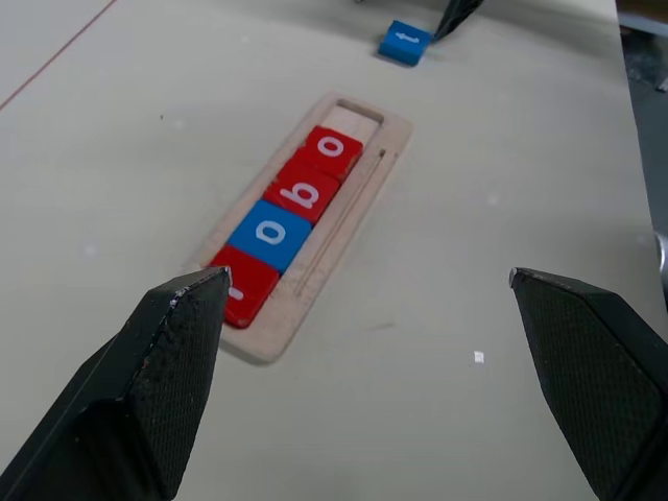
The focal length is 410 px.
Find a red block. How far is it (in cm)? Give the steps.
Location: (303, 190)
Opposite edges: (276, 176), (327, 205)
Size in the image = √((327 - 276)² + (205 - 176)²) = 59 px
Real size ≈ 3.1 cm
Depth = focal length × real size / size in the image = 410 × 3.1 / 59 = 21.5 cm
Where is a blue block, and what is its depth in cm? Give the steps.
Location: (269, 234)
Opposite edges: (245, 219), (298, 249)
Size in the image = √((298 - 245)² + (249 - 219)²) = 61 px
Real size ≈ 3.0 cm
Depth = focal length × real size / size in the image = 410 × 3.0 / 61 = 20.2 cm
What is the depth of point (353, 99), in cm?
25.5
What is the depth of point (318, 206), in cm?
21.1
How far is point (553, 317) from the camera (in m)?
0.084
